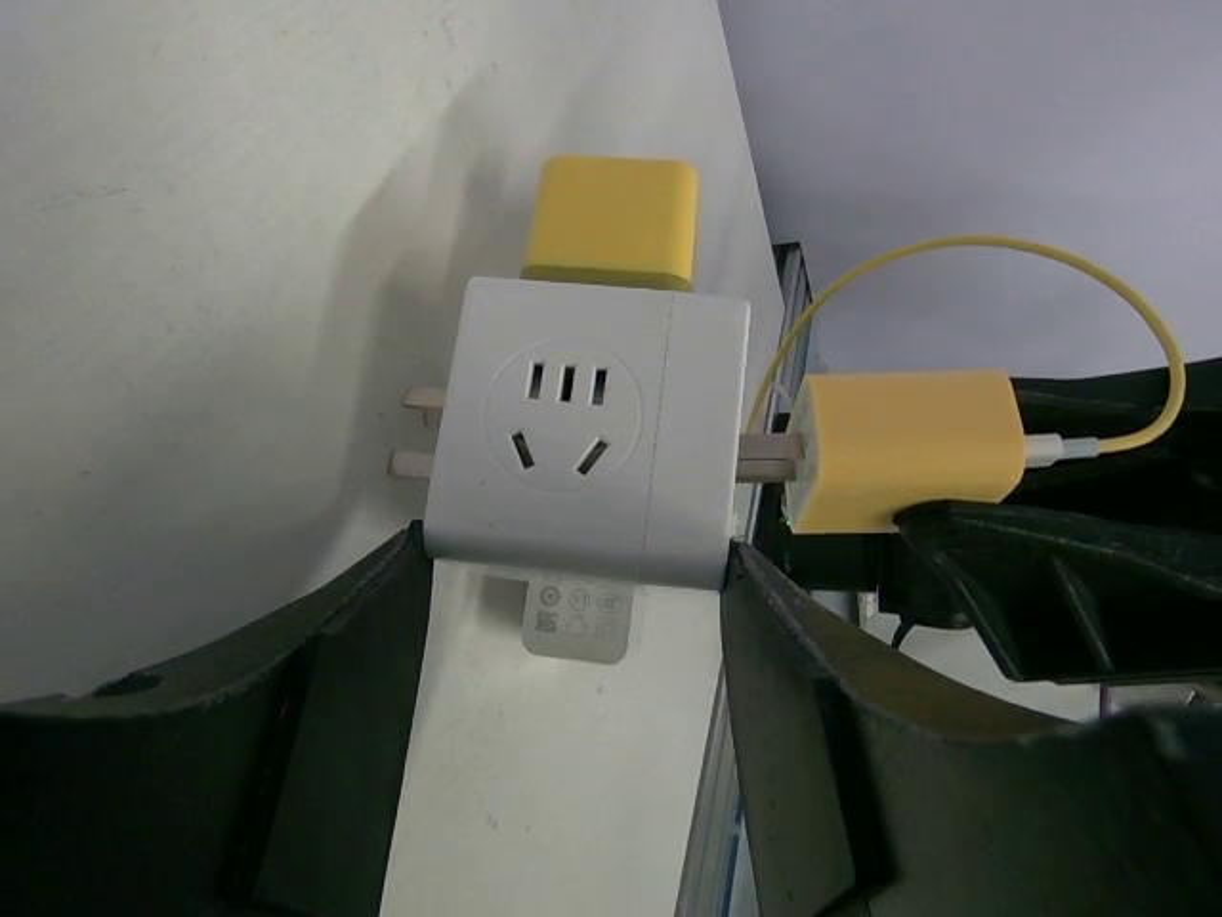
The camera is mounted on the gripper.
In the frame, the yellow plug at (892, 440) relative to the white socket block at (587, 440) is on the right.
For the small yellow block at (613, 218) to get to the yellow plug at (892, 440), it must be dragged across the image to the right.
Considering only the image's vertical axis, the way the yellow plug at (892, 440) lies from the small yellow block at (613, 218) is down.
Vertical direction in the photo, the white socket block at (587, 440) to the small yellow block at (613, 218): up.
